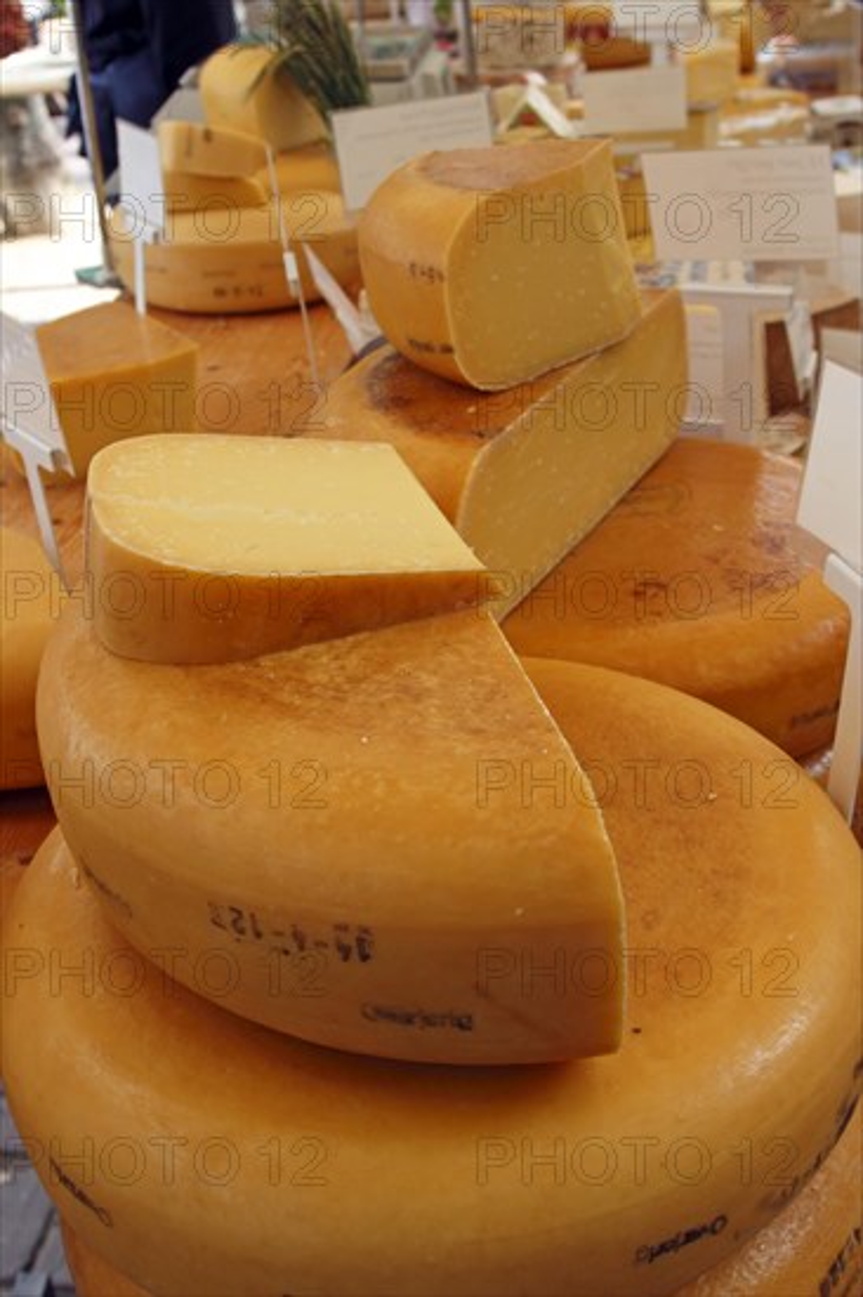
* **lens-to-round cheese half at [703, 595] distance:** 1.504 meters.
* **distance from the cut cheese wedge at [347, 838] to the round cheese half at [703, 595]:** 0.493 meters.
* **the spot at pixel [604, 1029] z-depth:** 1.104 meters.
* **the cut cheese wedge at [347, 838] distance from lens:** 1.086 meters.
